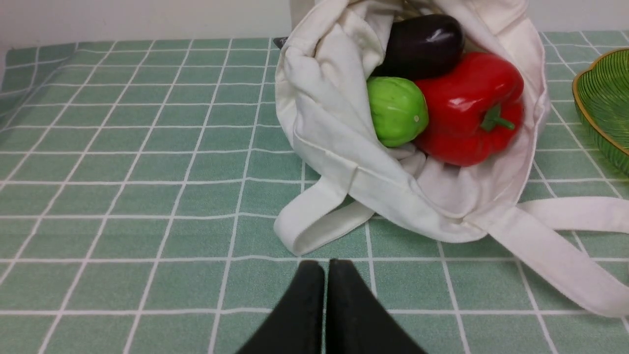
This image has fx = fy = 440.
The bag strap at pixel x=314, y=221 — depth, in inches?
approximately 11.6 in
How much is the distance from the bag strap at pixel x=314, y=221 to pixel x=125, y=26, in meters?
approximately 0.379 m
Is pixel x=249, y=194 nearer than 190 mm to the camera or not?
no
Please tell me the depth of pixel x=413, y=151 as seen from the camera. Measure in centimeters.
approximately 34.6 cm
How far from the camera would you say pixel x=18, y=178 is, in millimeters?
approximately 350 mm
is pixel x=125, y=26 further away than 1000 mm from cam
no
